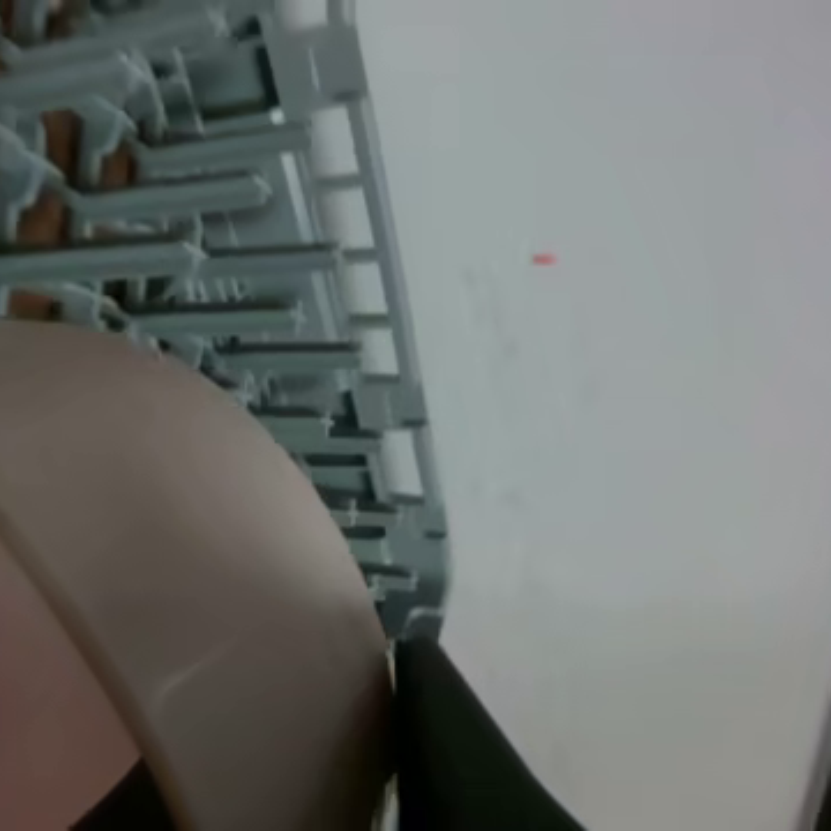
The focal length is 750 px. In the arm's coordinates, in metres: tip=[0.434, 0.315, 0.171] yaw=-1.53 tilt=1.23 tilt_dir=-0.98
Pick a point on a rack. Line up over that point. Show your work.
Rack: at (197, 208)
Where the gripper would land: left of the picture
Offset right in the picture ≈ 0.149 m
Offset up in the picture ≈ 0.123 m
Picture right, in the arm's axes = (cos(yaw), sin(yaw)) = (cos(-1.53), sin(-1.53)) = (0.041, -0.999)
Picture up, in the arm's axes = (-sin(yaw), cos(yaw)) = (0.999, 0.041)
Move = offset right * picture right + offset up * picture up = 0.149 * (0.041, -0.999) + 0.123 * (0.999, 0.041) = (0.129, -0.144) m
New position = tip + move = (0.434, 0.315) + (0.129, -0.144) = (0.563, 0.171) m
Length of the move = sqrt(0.129^2 + (-0.144)^2) = 0.193 m
Lined up to begin with (within 0.02 m)? 0.193 >= 0.02, so no
